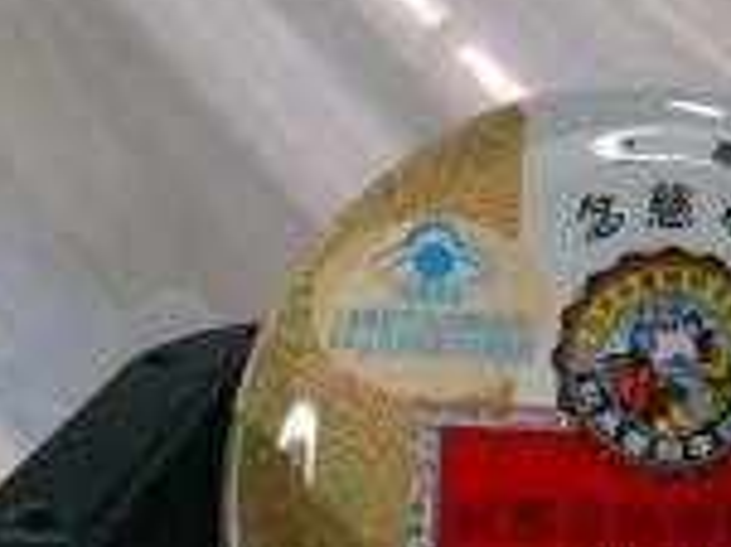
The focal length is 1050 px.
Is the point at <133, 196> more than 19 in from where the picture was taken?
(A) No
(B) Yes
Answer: (A)
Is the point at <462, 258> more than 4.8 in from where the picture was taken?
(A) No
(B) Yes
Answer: (A)
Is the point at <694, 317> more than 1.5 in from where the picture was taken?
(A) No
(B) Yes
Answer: (B)
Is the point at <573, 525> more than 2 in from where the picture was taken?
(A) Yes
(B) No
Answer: (A)
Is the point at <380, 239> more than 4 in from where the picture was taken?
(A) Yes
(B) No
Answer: (B)
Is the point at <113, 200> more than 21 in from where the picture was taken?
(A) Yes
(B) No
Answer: (B)
